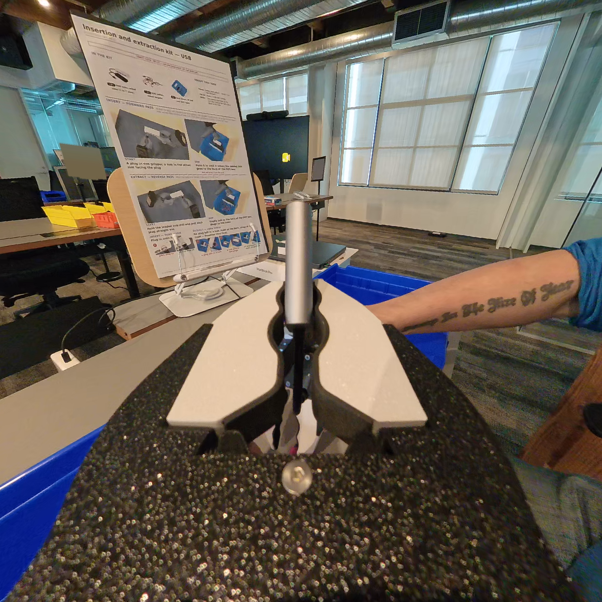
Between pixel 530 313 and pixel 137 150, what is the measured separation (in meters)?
0.690

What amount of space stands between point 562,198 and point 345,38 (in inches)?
157.10

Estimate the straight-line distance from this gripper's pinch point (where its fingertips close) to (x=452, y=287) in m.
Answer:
0.267

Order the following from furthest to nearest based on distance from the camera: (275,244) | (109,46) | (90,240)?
(90,240)
(275,244)
(109,46)

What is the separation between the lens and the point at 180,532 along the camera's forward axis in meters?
0.042

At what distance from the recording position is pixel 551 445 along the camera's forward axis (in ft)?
2.631

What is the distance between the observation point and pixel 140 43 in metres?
0.465

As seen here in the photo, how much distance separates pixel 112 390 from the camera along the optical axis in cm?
41.8

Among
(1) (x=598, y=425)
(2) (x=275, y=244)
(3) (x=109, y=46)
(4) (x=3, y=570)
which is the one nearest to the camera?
(4) (x=3, y=570)

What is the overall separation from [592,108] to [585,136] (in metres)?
0.312

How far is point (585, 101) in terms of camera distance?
317.7 centimetres

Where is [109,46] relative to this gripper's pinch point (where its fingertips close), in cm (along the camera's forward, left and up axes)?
(29.2, 33.0, 42.9)

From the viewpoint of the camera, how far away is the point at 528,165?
143.70 inches

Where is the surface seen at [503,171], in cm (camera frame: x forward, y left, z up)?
(402.5, -323.0, 206.6)

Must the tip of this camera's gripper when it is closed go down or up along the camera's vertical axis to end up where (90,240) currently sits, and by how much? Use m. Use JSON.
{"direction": "up", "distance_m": 0.344}

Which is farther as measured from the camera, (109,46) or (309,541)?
(109,46)

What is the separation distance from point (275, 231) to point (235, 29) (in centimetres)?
274.9

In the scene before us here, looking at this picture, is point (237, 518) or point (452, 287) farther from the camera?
point (452, 287)

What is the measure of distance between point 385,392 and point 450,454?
19mm

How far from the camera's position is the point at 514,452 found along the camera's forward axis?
112.0 cm

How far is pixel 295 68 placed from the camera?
181.17 inches

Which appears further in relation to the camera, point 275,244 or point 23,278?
point 23,278

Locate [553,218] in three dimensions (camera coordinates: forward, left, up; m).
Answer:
(3.732, -3.727, 1.216)

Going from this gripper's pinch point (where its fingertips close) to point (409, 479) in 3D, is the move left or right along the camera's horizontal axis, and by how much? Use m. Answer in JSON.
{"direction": "right", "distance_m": 0.021}

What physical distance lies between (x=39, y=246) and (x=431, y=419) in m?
1.818

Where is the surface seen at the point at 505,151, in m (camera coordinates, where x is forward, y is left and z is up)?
(3.932, -3.185, 2.326)

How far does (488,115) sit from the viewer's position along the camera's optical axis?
3912mm
